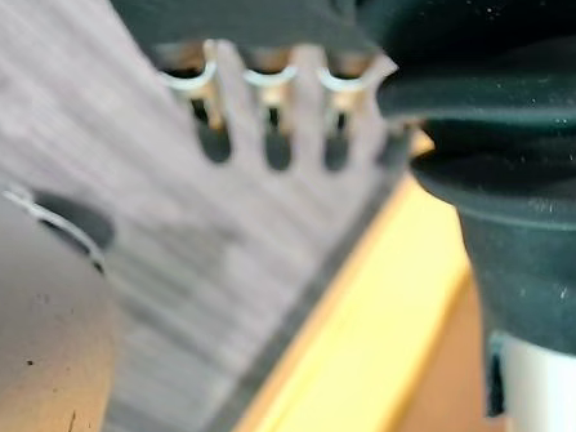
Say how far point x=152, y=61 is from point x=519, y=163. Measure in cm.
11.0
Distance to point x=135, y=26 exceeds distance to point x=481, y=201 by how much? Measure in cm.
4.1
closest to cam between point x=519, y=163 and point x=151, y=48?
point x=519, y=163
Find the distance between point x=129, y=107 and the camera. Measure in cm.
57.6
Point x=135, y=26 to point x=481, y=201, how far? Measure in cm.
9.5
